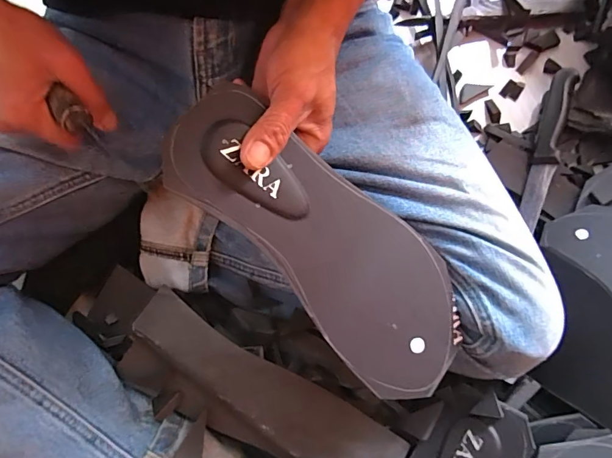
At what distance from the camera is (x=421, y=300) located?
306mm

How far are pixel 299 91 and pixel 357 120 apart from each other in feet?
0.361

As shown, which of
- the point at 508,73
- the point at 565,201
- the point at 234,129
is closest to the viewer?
the point at 234,129

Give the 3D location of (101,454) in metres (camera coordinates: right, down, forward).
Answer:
(-0.160, 0.176, 0.327)

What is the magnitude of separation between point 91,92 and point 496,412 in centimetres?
38.4

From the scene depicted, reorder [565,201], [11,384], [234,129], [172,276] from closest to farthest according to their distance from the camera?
[234,129] < [11,384] < [172,276] < [565,201]

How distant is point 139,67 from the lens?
35.3 centimetres

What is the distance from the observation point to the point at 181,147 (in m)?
0.250

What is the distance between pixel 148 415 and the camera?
35.9cm

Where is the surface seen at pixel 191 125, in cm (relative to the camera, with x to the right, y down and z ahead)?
(-7.0, -6.3, 25.4)

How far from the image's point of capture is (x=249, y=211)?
269 millimetres

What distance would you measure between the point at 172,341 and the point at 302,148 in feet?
0.672

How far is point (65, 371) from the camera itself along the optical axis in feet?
1.110

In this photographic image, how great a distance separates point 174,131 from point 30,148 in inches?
6.41

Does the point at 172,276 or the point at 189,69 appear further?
the point at 172,276

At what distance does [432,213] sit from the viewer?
12.89 inches

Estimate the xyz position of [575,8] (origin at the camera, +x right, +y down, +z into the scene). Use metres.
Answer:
(0.339, -0.279, 0.525)

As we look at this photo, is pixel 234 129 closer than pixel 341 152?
Yes

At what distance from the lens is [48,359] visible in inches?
13.15

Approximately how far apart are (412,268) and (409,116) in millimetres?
135

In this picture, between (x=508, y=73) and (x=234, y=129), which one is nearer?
(x=234, y=129)

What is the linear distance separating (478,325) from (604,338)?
123 millimetres

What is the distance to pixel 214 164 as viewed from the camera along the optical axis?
0.260 metres
